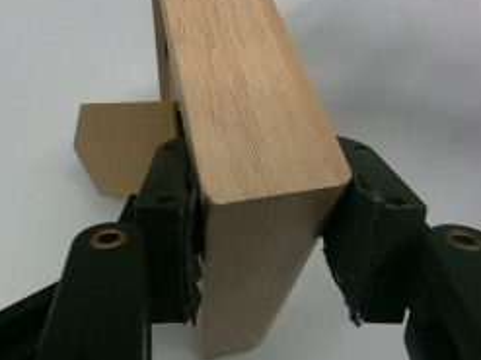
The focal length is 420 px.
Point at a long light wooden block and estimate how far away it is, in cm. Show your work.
Pixel: (265, 154)
Endpoints: (188, 139), (326, 119)
Apparent span = sqrt((326 - 188)^2 + (139 - 119)^2) = 139 px
True span: about 2.4 cm
Distance from the camera = focal length * true span / apparent span = 420 * 2.4 / 139 = 7.3 cm
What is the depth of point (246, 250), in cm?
7.8
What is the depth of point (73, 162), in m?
0.23
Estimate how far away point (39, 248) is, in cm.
19.8
